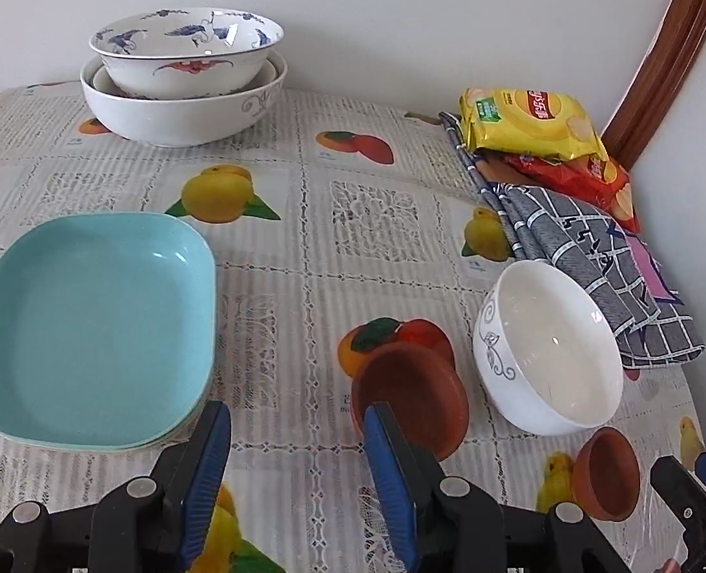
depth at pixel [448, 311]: 29.4 cm
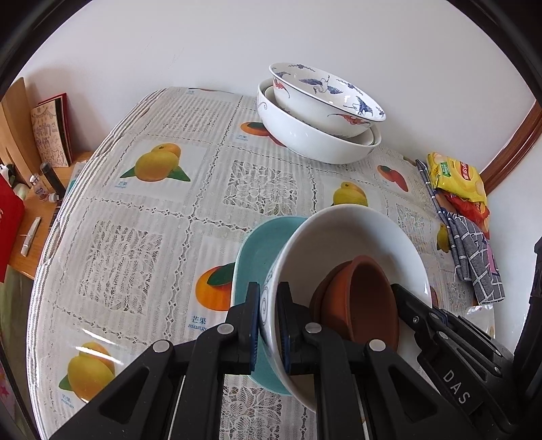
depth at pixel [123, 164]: 19.9 cm
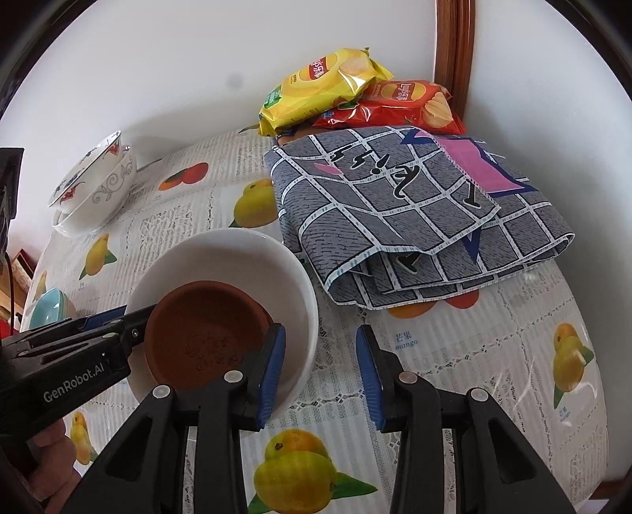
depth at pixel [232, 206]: 23.8 cm
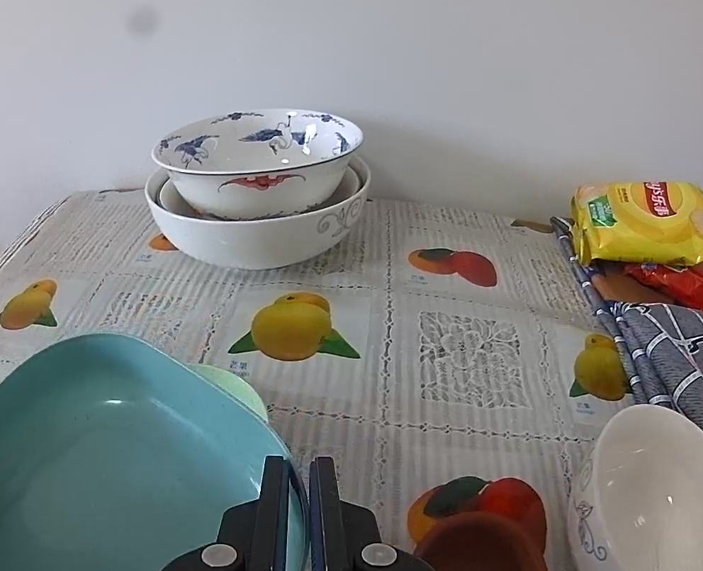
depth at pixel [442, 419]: 26.0 cm
